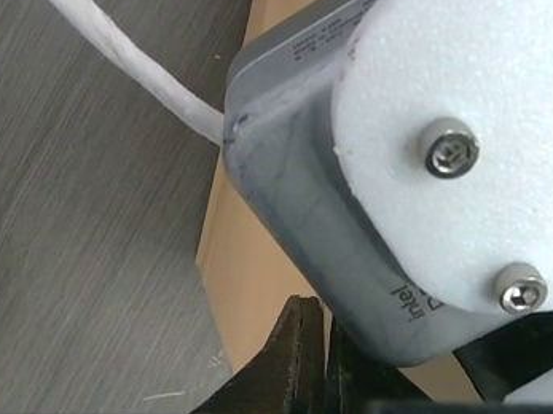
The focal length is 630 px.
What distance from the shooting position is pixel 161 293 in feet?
1.208

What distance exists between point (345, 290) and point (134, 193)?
0.293 metres

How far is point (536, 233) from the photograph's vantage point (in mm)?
65

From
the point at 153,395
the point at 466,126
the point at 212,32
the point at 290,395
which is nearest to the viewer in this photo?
the point at 466,126

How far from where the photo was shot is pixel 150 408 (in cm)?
37.8

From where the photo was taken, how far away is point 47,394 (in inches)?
14.35

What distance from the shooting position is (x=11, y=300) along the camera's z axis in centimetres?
35.3

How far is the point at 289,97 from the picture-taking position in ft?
0.222

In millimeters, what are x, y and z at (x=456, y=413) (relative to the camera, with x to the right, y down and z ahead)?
(10, 12, 34)

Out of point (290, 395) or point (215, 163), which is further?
point (215, 163)

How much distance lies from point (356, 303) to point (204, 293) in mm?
301

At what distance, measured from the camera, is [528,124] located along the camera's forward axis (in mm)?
59

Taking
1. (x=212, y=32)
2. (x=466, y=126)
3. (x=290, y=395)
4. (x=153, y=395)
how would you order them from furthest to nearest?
(x=153, y=395) → (x=212, y=32) → (x=290, y=395) → (x=466, y=126)

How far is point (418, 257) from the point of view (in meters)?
0.068

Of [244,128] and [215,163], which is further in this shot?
[215,163]

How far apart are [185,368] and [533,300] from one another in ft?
1.090

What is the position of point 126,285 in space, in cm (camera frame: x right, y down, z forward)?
(-8.4, 4.5, 36.4)

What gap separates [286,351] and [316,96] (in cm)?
5.3

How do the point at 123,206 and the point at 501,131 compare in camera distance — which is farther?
the point at 123,206

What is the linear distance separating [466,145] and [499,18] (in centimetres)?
1.2

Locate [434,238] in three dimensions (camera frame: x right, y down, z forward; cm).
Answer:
(1.7, 0.3, 6.6)

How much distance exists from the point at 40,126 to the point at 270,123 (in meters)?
0.302

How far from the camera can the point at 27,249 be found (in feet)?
1.149
